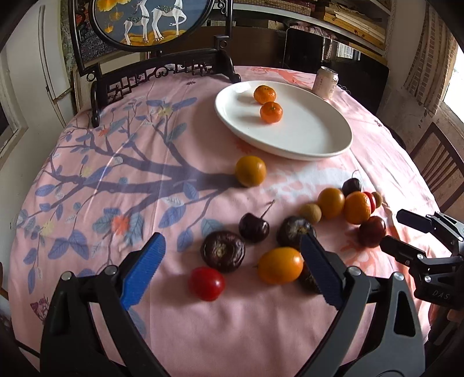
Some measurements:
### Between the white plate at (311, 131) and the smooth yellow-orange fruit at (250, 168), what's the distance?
17.9 cm

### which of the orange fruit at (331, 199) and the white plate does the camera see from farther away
The white plate

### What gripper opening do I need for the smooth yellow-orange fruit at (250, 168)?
3.5 cm

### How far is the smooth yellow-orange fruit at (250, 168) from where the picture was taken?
19.5 cm

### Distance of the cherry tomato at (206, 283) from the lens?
12.4 cm

